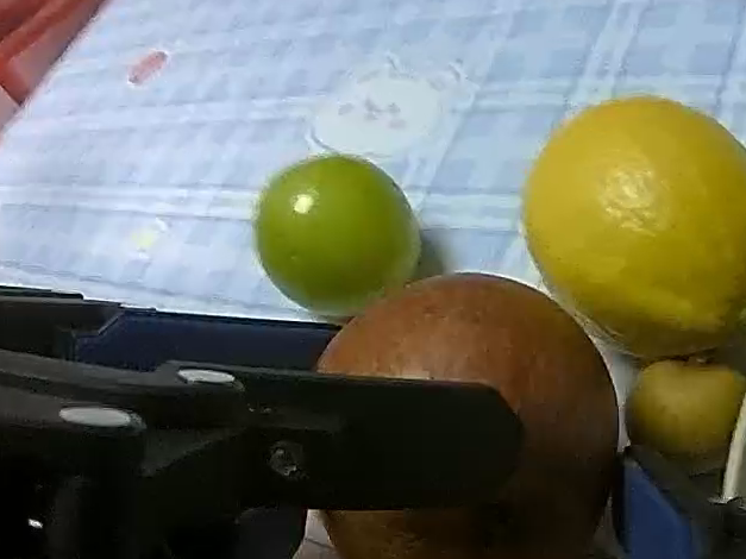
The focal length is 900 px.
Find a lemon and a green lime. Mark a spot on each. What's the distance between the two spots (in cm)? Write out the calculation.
Lemon: at (650, 221), depth: about 17.7 cm
Green lime: at (338, 234), depth: about 23.6 cm
Difference in the image plane: about 7.0 cm
Depth difference = 23.6 - 17.7 = 5.9 cm
Distance = sqrt(difference in the image plane^2 + depth difference^2) = sqrt(7.0^2 + 5.9^2) = 9.2 cm
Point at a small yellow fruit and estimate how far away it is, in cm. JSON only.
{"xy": [685, 404], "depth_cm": 17.5}
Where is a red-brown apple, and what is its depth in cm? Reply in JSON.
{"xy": [562, 429], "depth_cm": 12.7}
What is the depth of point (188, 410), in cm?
9.7
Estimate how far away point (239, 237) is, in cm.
31.6
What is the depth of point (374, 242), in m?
0.238
